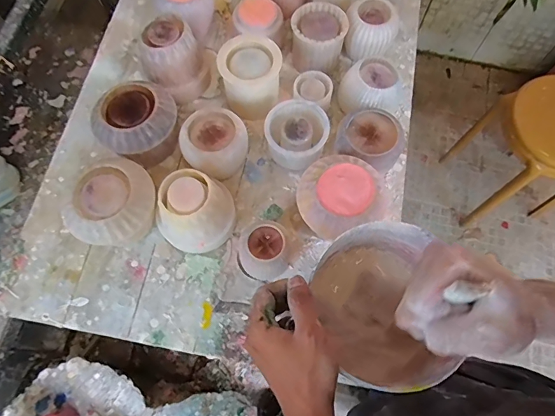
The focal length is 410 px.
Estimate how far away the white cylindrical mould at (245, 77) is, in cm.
69.3
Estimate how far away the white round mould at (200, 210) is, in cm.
60.7
